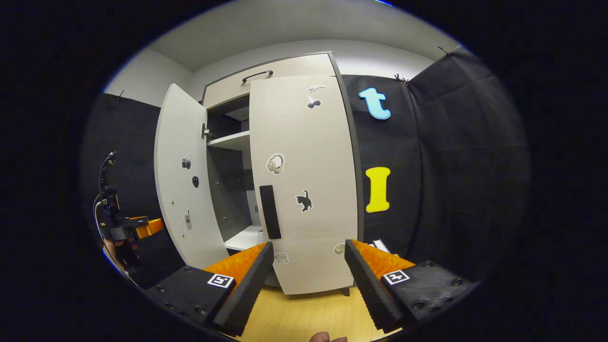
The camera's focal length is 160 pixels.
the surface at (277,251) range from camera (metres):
0.395
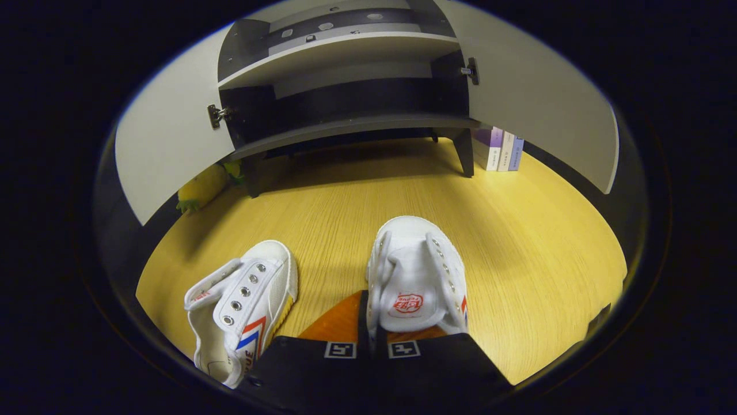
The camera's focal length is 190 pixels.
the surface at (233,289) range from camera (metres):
0.113
